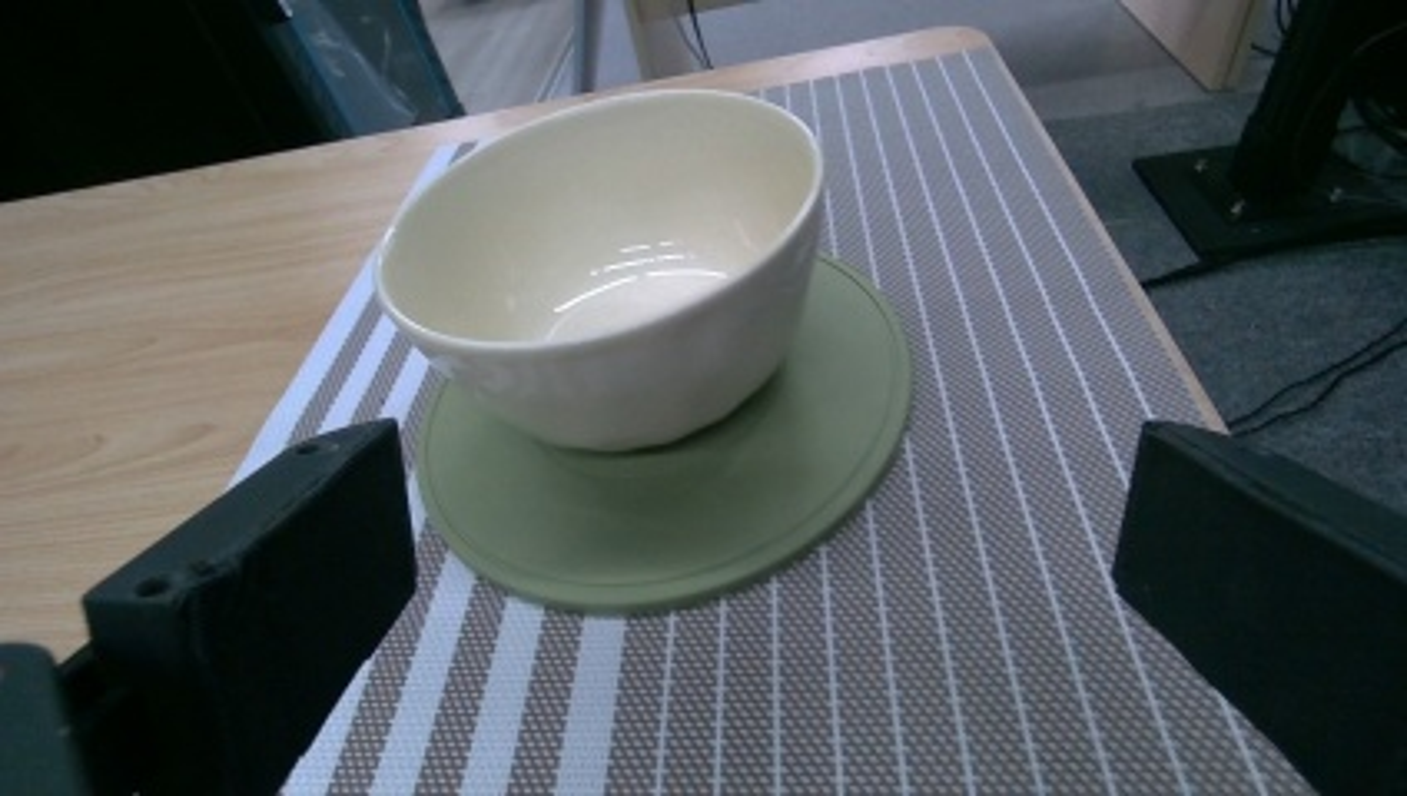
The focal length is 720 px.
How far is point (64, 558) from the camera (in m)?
0.241
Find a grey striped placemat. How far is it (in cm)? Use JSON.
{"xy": [1000, 635], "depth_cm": 16.1}
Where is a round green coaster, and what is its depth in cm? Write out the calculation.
Location: (698, 499)
Edge pixels: (447, 536), (909, 380)
Apparent size = √((909 − 447)² + (536 − 380)²) = 488 px
True size ≈ 14.1 cm
Depth = focal length × true size ÷ apparent size = 720 × 14.1 ÷ 488 = 20.8 cm
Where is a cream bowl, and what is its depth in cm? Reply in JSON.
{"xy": [605, 263], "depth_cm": 25.4}
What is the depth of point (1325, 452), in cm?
88.2
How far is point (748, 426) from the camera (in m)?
0.213
